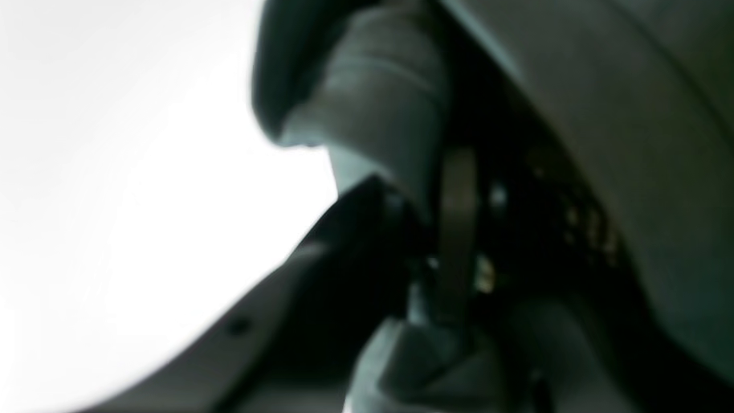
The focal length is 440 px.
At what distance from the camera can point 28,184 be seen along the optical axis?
0.796ft

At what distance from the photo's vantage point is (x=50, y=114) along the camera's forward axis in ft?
0.71

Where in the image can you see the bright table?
(72, 59)

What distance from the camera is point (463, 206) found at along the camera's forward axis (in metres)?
0.09

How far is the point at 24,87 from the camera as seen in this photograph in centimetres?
21.9

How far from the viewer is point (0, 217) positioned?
0.27m

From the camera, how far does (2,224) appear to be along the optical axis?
0.875ft

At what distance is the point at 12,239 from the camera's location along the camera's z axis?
0.27m

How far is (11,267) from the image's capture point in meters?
0.28

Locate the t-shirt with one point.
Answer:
(715, 100)
